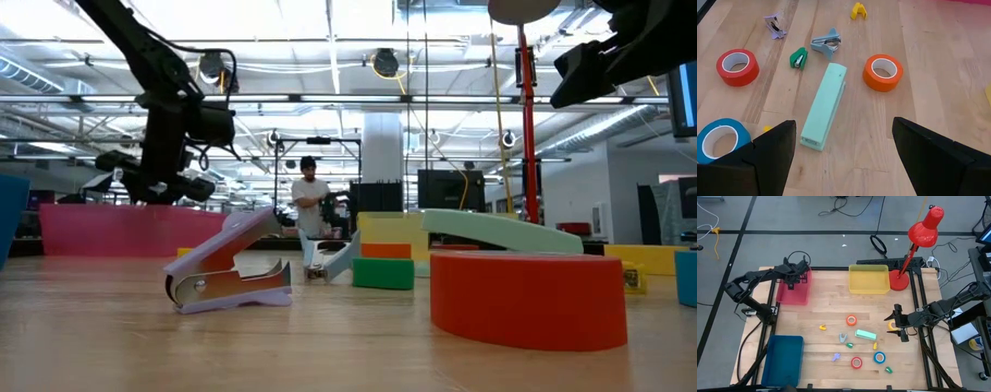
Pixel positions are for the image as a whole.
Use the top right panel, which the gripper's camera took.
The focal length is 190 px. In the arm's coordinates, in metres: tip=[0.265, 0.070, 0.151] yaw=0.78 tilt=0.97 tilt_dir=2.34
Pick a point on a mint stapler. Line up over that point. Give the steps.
Mint stapler: at (825, 105)
Spot straight below the gripper: (832, 177)
Offset right in the picture ≈ -0.011 m
Offset up in the picture ≈ 0.076 m
Picture right, in the arm's axes = (cos(yaw), sin(yaw)) = (cos(0.78), sin(0.78)) = (0.711, 0.703)
Picture up, in the arm's axes = (-sin(yaw), cos(yaw)) = (-0.703, 0.711)
Move = offset right × picture right + offset up × picture up = -0.011 × (0.711, 0.703) + 0.076 × (-0.703, 0.711) = (-0.061, 0.046) m
Goal = tip + move = (0.265, 0.070) + (-0.061, 0.046) = (0.204, 0.116) m
Distance to move = √((-0.061)² + 0.046²) = 0.076 m
Lined up before moving (within 0.02 m)? 0.076 ≥ 0.02, so no
